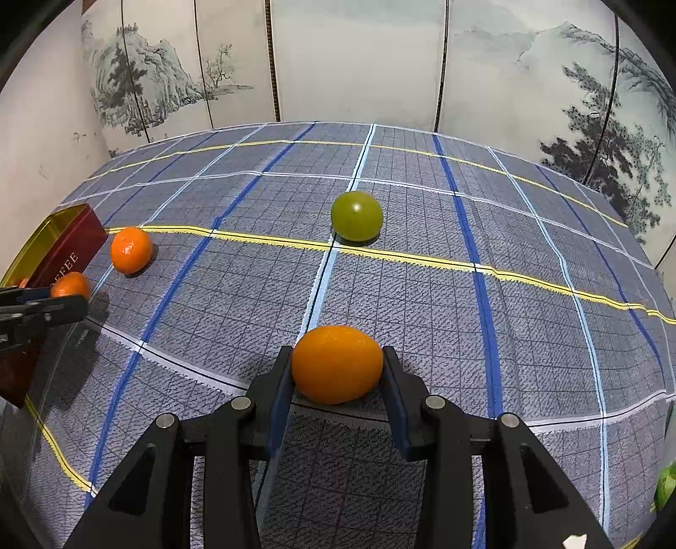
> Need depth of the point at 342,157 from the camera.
28.8 centimetres
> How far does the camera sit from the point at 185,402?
11.2 centimetres
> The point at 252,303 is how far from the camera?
15.3 centimetres
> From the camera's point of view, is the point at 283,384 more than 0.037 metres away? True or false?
True
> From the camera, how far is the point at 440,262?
17.1 centimetres
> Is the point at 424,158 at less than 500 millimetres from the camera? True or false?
True
